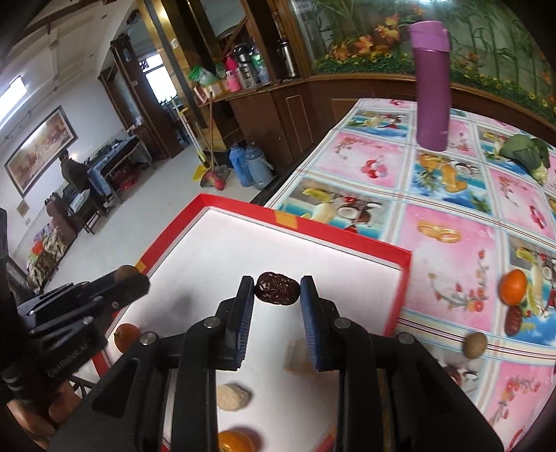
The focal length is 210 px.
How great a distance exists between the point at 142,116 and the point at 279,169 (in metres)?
2.808

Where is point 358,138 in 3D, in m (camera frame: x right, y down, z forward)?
(0.148, -0.163, 0.340)

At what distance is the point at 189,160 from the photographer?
2765 millimetres

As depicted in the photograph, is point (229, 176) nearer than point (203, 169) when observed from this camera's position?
Yes

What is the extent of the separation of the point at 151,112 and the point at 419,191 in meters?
3.762

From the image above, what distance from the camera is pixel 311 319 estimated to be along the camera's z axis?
7.9 cm

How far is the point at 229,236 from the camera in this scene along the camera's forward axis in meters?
0.249

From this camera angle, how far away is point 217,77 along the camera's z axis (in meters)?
1.446

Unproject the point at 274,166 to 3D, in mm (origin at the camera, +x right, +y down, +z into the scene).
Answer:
(-6, -513, 1682)

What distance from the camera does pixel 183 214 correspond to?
265 millimetres

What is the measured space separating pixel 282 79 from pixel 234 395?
162.1 centimetres

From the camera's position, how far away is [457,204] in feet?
0.631

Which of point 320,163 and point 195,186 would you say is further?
point 195,186

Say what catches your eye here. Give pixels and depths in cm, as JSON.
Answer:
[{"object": "wrinkled date", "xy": [276, 289], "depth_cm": 11.5}]

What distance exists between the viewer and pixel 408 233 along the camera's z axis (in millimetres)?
196

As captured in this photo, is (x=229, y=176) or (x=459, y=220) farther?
(x=229, y=176)

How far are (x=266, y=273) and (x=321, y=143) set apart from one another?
0.971 feet

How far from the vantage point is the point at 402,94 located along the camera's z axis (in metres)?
0.832
